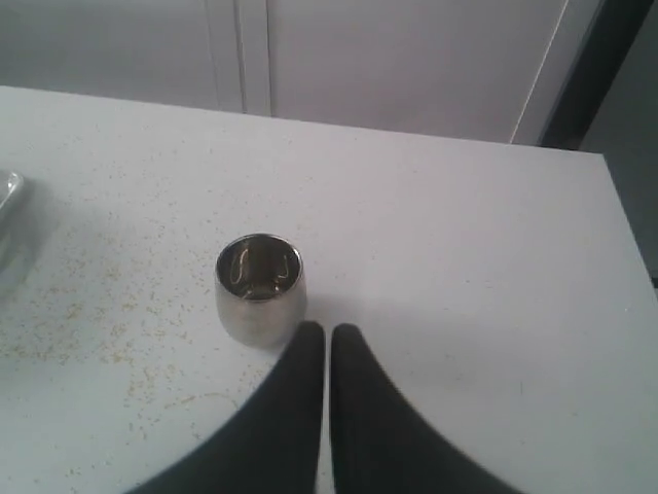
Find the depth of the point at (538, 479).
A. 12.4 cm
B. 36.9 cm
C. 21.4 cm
B.
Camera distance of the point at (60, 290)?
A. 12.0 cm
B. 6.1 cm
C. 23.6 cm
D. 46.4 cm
D.
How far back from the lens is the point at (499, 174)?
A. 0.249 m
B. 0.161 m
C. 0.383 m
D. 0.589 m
D.
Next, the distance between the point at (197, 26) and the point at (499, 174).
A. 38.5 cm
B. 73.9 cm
B.
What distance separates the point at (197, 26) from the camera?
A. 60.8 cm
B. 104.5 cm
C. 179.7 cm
B.
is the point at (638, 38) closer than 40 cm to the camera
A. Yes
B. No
B.
